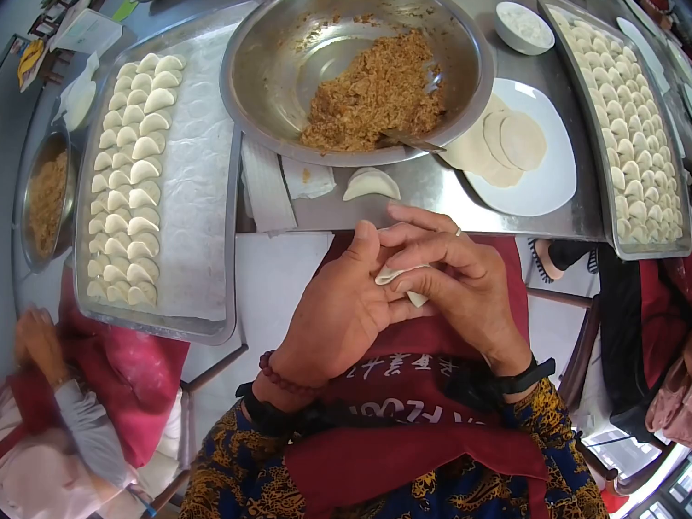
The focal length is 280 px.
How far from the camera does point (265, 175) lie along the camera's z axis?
0.29 metres

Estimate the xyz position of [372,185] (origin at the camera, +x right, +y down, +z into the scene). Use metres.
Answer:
(0.028, -0.079, 0.294)

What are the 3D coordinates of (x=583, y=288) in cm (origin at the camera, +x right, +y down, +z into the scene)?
(93.2, 10.8, 81.5)

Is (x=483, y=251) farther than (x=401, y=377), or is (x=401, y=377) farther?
(x=401, y=377)

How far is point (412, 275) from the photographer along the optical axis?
0.689ft

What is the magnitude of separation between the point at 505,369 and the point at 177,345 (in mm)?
601

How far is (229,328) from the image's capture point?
278mm

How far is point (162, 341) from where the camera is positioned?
0.47 metres

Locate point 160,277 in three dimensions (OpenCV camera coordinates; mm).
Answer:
(-260, 24, 335)

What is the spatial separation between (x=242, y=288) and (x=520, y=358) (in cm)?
80.0

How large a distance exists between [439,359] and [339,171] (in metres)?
0.24

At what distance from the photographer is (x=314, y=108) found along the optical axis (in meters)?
0.30

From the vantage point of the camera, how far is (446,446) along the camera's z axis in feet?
0.53

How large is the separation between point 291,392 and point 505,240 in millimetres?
389

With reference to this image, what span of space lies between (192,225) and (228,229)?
0.09m

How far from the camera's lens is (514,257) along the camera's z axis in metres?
0.40

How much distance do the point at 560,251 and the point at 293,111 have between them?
82.6cm

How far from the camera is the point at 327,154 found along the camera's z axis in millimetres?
230

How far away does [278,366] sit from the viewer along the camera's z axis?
0.20 meters
